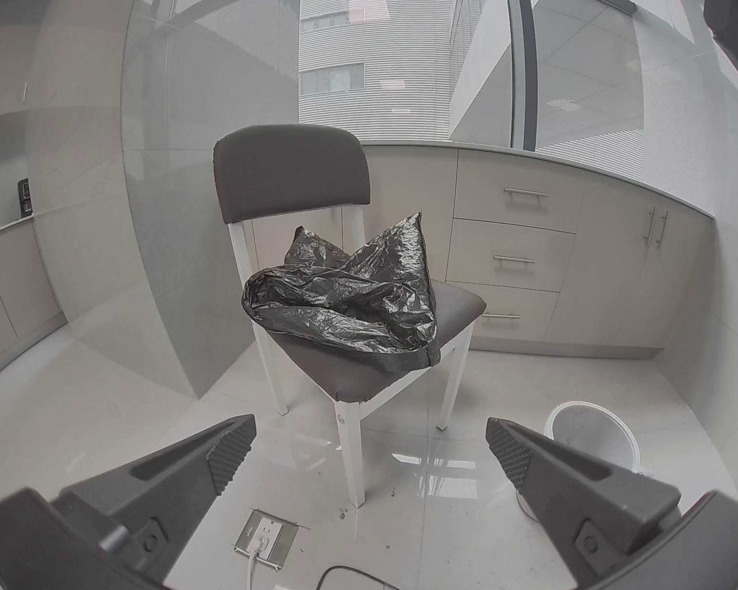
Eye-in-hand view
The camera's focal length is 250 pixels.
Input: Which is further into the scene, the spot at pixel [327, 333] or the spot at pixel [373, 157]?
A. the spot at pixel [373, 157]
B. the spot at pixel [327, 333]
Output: A
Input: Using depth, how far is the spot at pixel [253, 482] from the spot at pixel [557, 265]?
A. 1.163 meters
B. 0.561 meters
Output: A
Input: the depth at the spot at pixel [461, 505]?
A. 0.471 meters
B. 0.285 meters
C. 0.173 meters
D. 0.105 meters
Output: A
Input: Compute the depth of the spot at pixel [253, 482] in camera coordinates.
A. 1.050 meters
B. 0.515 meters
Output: B
